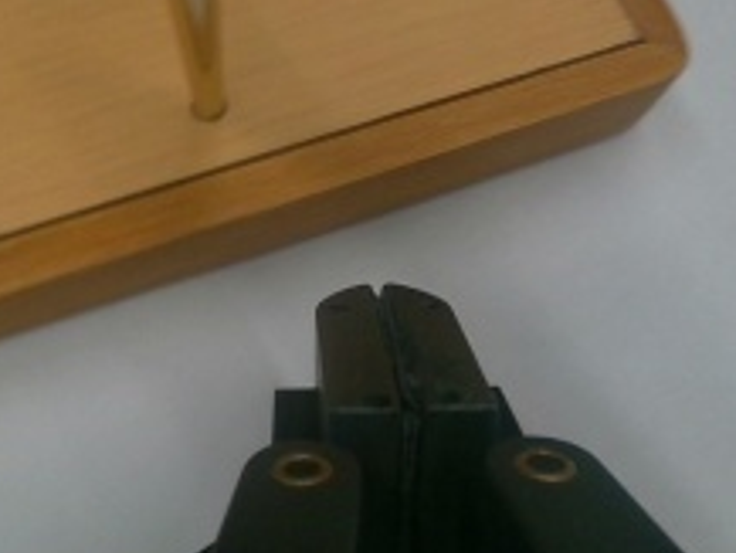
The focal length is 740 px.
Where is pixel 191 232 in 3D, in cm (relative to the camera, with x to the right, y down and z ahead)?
(-3.0, -0.7, 12.1)

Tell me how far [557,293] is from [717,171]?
4.6 cm

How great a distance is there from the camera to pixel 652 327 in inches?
5.76

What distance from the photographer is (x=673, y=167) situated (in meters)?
0.16

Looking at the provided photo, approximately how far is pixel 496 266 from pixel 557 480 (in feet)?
0.26

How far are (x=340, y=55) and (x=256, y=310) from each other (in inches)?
1.94

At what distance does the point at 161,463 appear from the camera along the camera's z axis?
125mm

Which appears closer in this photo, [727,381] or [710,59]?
[727,381]

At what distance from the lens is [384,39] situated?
138 mm

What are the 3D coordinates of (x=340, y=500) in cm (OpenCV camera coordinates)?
(-0.2, 1.9, 6.3)

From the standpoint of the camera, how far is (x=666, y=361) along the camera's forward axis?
14.4 centimetres

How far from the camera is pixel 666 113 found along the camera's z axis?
0.16 m

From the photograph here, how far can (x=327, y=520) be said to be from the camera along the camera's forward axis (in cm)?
6.1

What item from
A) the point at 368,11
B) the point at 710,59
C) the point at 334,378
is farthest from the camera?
the point at 710,59

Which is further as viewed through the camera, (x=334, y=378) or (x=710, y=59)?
(x=710, y=59)

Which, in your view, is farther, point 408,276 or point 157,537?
point 408,276

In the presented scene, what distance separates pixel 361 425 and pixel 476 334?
0.07 meters

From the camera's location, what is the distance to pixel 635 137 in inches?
6.30

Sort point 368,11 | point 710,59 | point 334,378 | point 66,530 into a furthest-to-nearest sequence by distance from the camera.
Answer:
point 710,59 > point 368,11 > point 66,530 > point 334,378

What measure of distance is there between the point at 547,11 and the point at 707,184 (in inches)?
1.97

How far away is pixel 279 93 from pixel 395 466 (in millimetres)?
79

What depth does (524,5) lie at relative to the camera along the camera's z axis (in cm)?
14.4

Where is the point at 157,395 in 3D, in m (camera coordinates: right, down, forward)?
(-0.037, 0.021, 0.128)
